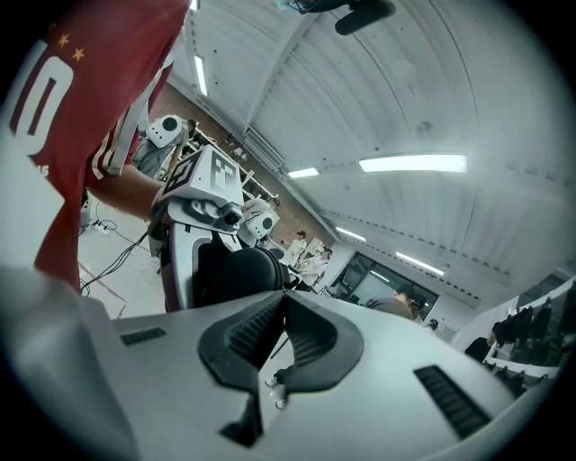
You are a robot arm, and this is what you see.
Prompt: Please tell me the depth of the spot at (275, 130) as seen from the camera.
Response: 269.1 cm

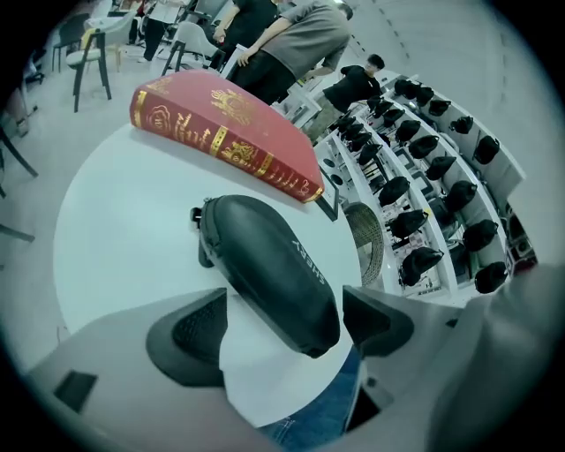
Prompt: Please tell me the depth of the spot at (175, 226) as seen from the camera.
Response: 9.3 cm

